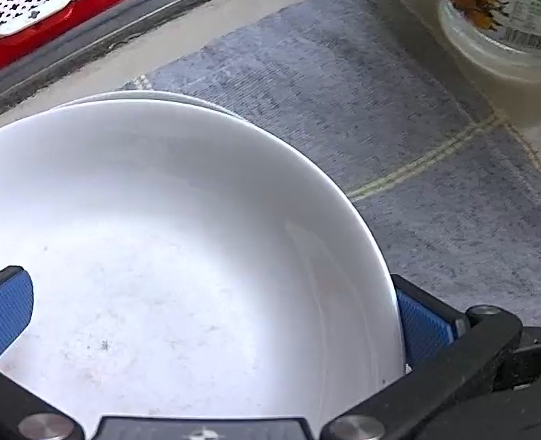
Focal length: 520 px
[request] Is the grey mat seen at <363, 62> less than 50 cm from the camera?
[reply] Yep
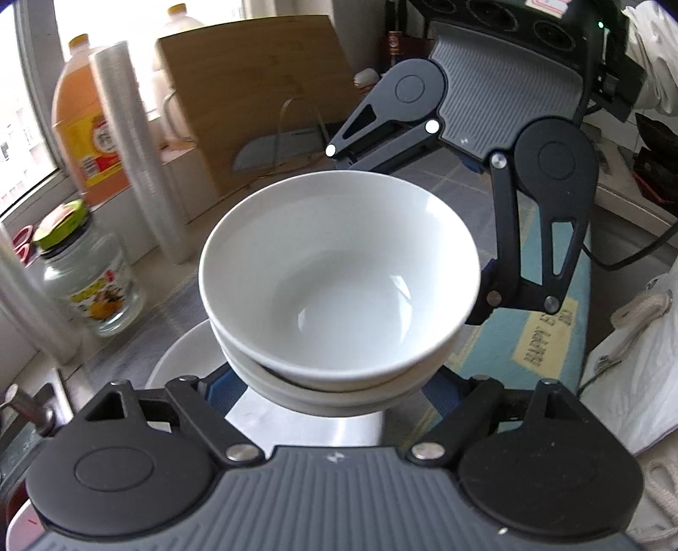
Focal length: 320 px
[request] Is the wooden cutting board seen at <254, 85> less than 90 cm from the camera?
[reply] Yep
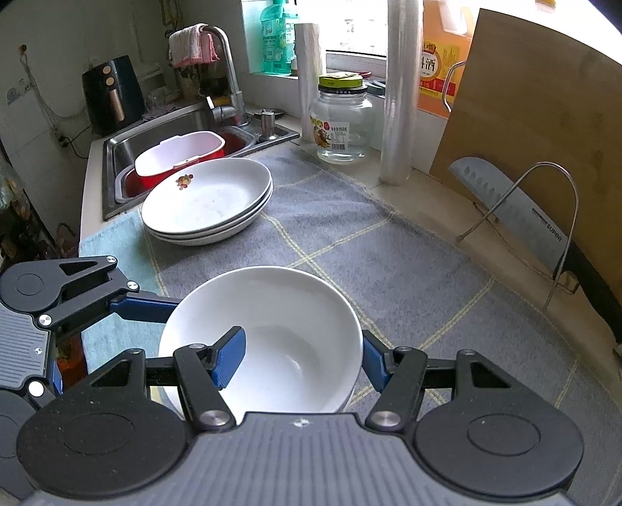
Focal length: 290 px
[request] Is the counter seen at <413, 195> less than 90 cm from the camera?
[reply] Yep
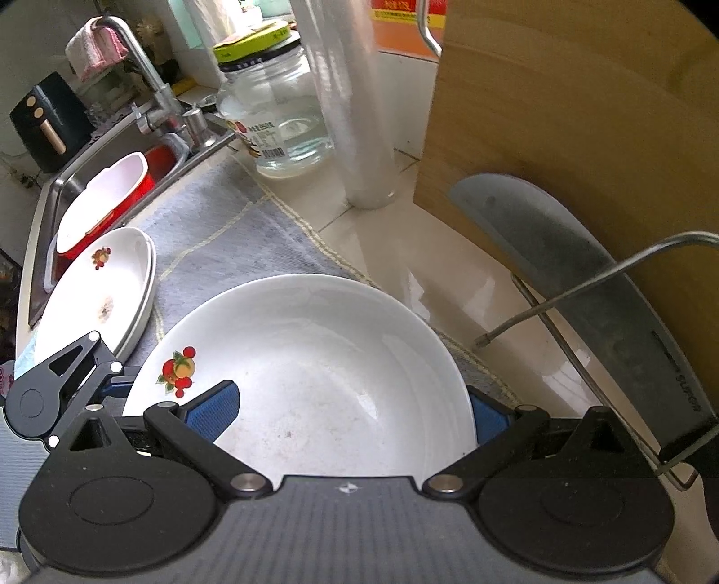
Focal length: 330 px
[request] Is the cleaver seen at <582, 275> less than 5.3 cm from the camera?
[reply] Nope
